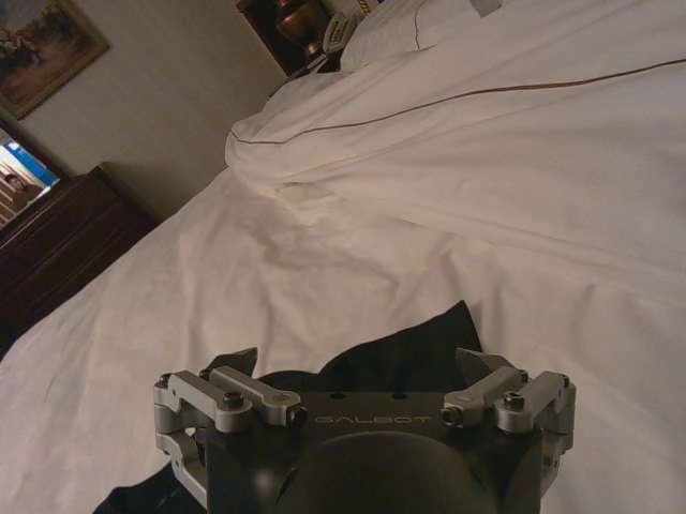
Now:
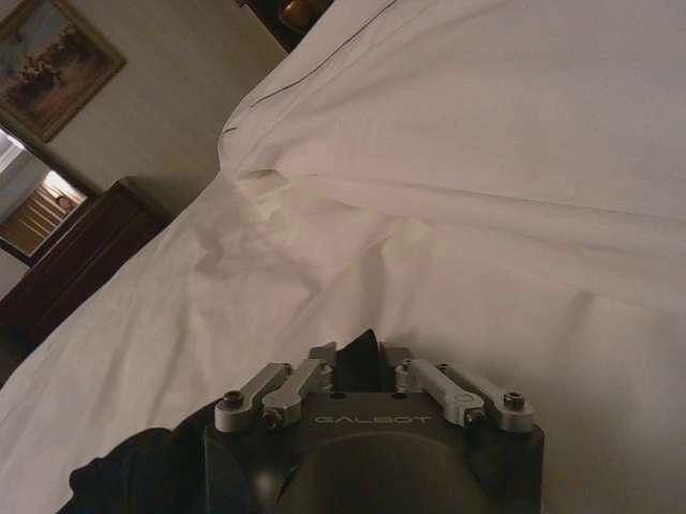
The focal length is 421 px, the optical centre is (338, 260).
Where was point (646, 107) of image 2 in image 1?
[626, 210]
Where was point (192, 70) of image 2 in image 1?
[177, 62]
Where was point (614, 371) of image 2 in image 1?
[607, 317]
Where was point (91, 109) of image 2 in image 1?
[70, 91]
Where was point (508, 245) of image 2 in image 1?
[551, 261]
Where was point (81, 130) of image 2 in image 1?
[58, 110]
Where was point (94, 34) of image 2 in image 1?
[79, 16]
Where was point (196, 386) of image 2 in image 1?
[299, 346]
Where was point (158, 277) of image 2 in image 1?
[213, 266]
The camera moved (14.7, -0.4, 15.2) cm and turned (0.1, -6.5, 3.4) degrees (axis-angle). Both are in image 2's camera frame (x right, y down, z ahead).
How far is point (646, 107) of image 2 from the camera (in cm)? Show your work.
Match in image 1: (626, 210)
Lens distortion: small
With the camera's turn undone = (626, 210) rotated by (-0.1, 6.5, -3.4) degrees = (698, 186)
Disparity in y = 186 - 107 = 79 px
Pixels from centre = 186 - 260 = -74 px
Depth = (focal length * move down - pixels from centre * move ahead) / disparity = (421 * (-0.4) - (-74) * 15.2) / 79 = (-168.4 - (-1124.8)) / 79 = 956.4 / 79 = 12.1 cm
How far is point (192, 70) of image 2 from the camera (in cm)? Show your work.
Match in image 1: (177, 62)
Lens distortion: small
With the camera's turn undone = (177, 62) rotated by (-0.1, 6.5, -3.4) degrees = (219, 78)
Disparity in x = 219 - 192 = 27 px
Pixels from centre = 219 - 338 = -119 px
Depth = (focal length * move right - pixels from centre * move ahead) / disparity = (421 * 14.7 - (-119) * 15.2) / 27 = (6188.7 - (-1808.8)) / 27 = 7997.5 / 27 = 296.2 cm
